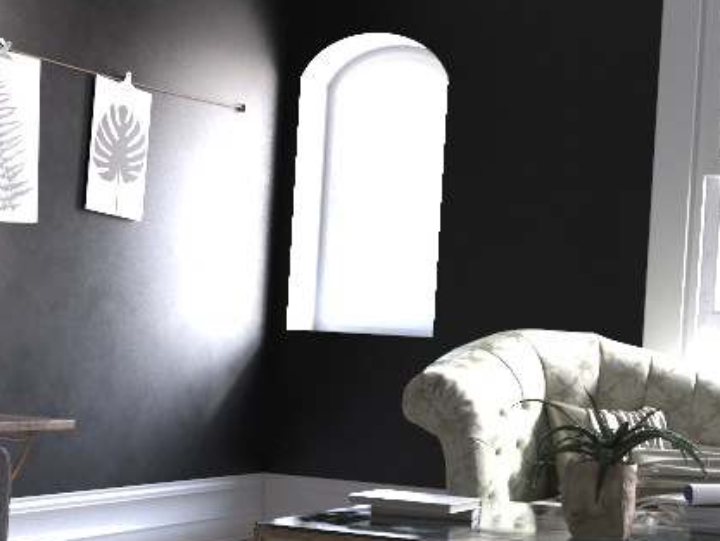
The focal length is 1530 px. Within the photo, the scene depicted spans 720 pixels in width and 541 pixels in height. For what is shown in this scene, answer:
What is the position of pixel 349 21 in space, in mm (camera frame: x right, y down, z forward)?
(-44, -1270, 8009)

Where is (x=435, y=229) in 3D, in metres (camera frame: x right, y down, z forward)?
(0.40, -0.22, 8.08)

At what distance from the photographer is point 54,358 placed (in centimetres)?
651

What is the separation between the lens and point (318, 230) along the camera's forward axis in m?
8.32

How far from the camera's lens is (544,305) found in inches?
292

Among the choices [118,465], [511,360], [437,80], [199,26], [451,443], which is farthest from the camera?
[437,80]

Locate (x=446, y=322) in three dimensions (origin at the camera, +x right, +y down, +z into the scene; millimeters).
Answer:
(431, 258, 7652)

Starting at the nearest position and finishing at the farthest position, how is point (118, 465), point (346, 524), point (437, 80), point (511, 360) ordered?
1. point (346, 524)
2. point (511, 360)
3. point (118, 465)
4. point (437, 80)

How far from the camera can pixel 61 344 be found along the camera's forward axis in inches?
258

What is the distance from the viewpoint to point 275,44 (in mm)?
8048

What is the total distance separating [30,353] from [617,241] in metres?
2.75

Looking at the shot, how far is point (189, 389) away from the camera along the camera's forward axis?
7.41m

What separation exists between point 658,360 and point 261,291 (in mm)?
2325

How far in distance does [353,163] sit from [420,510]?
437 centimetres

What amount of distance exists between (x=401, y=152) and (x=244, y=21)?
1.08 m

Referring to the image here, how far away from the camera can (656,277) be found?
23.1 ft

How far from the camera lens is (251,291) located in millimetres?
7902

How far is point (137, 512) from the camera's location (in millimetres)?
7029

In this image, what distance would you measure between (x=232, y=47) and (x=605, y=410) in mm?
2720

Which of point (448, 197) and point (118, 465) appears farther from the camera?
point (448, 197)

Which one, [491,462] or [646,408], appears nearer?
[491,462]

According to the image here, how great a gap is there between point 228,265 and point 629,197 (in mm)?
2001

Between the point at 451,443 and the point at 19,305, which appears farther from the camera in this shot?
the point at 19,305
